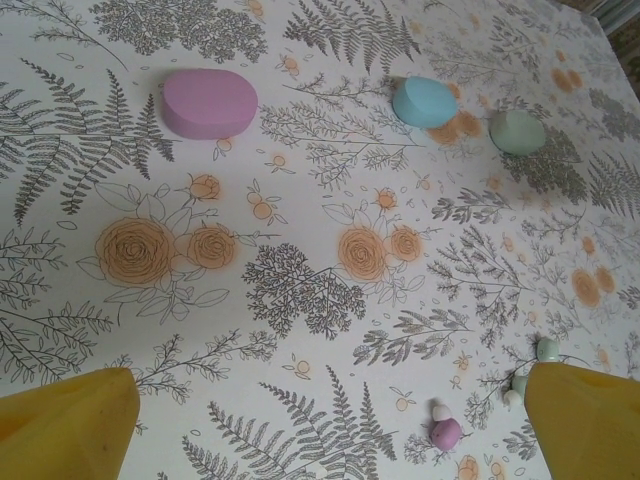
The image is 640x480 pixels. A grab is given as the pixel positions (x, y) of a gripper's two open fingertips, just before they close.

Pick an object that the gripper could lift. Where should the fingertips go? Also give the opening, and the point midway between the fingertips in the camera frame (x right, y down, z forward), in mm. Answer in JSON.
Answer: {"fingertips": [[144, 110], [262, 115]], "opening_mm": 78, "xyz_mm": [-77, -85, 257]}

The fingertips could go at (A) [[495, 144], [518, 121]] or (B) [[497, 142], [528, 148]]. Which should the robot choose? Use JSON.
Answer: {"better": "A", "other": "too_narrow"}

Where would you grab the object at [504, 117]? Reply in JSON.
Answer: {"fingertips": [[503, 109], [517, 169]]}

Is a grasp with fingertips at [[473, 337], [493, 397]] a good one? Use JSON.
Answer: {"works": false, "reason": "misses"}

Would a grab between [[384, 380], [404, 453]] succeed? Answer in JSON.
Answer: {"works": false, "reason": "misses"}

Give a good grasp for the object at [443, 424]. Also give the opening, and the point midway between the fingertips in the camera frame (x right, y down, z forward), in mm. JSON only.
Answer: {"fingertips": [[418, 442], [458, 413]], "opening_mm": 40, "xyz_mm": [77, 124, 257]}

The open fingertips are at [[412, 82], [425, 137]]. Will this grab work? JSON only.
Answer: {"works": true}

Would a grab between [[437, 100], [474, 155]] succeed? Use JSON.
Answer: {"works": false, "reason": "finger_hits_object"}

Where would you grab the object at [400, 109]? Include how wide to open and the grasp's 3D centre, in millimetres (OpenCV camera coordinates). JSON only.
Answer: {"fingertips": [[400, 80], [440, 136]], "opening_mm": 64, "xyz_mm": [89, -122, 358]}

